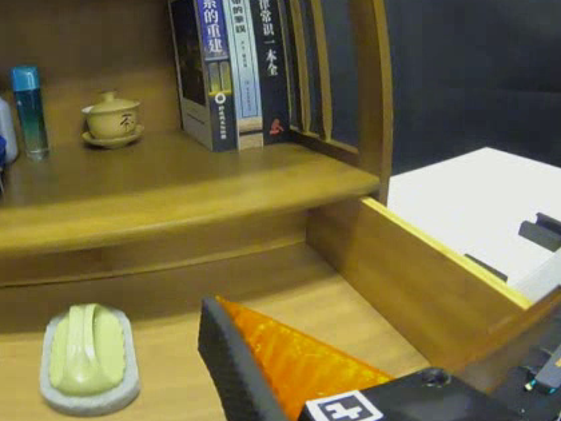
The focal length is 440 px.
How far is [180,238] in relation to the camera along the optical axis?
440mm

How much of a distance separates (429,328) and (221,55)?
14.72 inches

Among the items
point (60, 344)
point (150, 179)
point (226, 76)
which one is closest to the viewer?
point (60, 344)

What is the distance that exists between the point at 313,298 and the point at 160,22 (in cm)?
46.3

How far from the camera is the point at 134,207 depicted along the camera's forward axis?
340 mm

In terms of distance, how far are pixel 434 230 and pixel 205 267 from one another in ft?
1.063

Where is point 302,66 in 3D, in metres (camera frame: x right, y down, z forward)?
(0.032, -0.176, 0.464)

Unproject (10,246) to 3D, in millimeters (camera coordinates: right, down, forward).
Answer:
(-188, 36, 269)

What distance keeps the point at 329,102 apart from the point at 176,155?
0.609 feet

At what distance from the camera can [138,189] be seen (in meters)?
0.382

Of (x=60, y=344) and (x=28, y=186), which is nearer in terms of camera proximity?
(x=60, y=344)

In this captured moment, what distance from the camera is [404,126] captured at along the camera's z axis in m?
1.184

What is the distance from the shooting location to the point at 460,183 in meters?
0.736

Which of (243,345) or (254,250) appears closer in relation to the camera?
(243,345)

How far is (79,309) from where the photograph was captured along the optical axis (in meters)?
0.308

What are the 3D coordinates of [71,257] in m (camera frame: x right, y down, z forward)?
(-0.201, 0.058, 0.397)

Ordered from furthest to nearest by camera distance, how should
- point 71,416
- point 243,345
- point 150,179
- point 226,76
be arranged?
point 226,76
point 150,179
point 71,416
point 243,345

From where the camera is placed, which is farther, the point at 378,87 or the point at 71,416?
the point at 378,87

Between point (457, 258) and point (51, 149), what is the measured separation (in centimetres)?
52.3

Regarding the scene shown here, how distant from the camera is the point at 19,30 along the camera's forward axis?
46.3 centimetres

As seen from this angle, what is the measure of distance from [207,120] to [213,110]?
0.021m

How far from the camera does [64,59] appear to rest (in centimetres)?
51.0

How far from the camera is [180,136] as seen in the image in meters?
0.569
